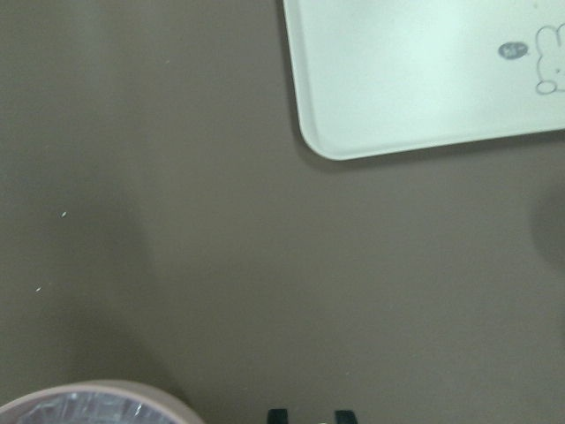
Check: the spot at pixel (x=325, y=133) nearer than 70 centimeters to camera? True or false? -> true
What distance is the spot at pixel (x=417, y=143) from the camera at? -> Maybe 35.9 centimeters.
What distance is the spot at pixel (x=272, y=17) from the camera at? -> I'd say 37.0 centimeters.
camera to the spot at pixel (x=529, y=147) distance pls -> That's 36.6 centimeters.
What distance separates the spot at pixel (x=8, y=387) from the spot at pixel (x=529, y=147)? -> Looks like 48.9 centimeters.
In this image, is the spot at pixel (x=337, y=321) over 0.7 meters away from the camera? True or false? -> false
